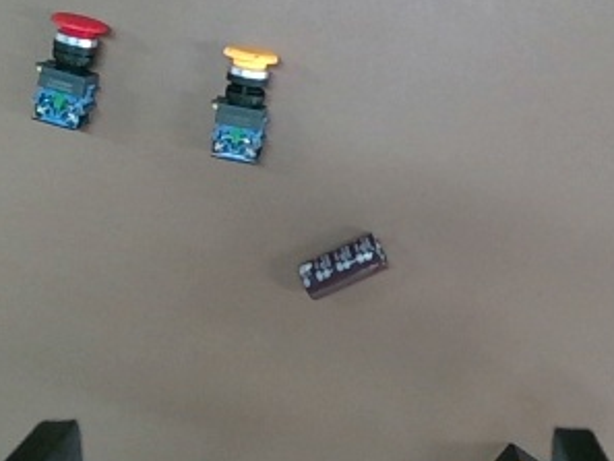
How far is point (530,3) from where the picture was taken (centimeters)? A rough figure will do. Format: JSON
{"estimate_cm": 56}
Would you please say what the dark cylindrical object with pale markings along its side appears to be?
It appears to be an electrolytic capacitor.
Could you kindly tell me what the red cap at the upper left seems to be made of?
The red cap seems to be made of plastic.
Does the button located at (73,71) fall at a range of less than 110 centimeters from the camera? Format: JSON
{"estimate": true}
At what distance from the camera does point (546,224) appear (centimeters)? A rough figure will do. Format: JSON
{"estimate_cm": 60}
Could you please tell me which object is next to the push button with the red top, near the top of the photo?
The yellow-orange topped push button
